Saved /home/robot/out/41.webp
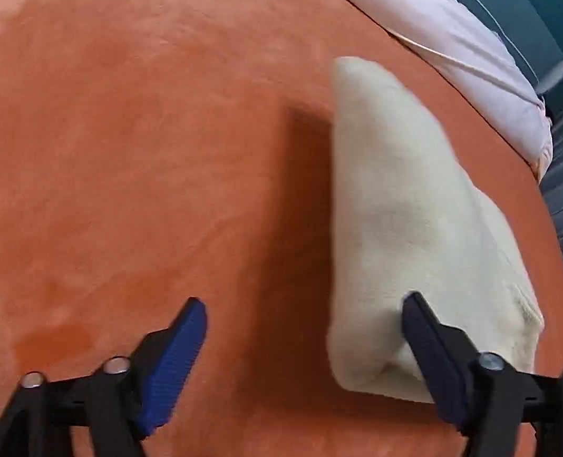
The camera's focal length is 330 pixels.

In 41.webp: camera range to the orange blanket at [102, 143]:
18.9 centimetres.
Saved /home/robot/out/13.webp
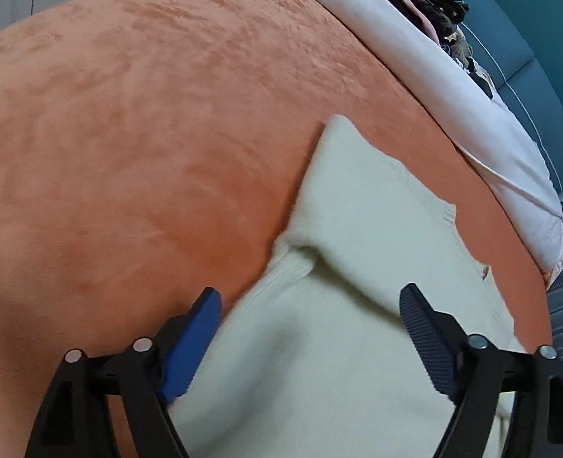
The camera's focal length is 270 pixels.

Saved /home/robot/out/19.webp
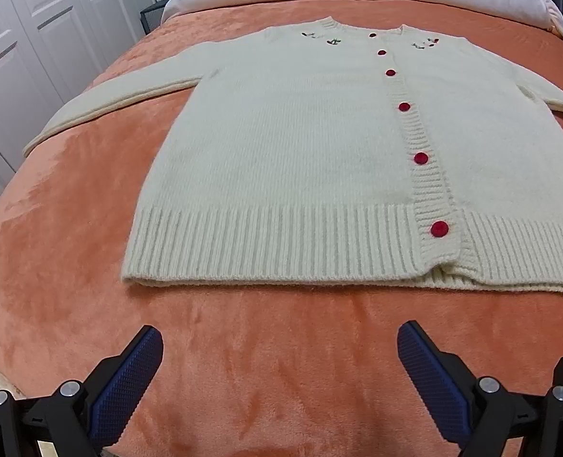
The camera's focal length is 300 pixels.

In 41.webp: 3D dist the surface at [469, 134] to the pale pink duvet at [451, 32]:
37.6 centimetres.
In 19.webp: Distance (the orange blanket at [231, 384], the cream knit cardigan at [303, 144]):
20.7 centimetres.
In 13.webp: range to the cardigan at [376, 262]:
19.3 centimetres.
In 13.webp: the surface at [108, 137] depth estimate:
13.4 centimetres.
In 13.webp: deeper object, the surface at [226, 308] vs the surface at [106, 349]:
The surface at [226, 308].
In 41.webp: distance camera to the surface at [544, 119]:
117.2 centimetres.
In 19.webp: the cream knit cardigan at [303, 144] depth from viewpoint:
26.6 centimetres.
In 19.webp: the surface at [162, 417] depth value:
14.6 centimetres.
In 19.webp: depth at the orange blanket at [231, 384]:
15.8 centimetres.
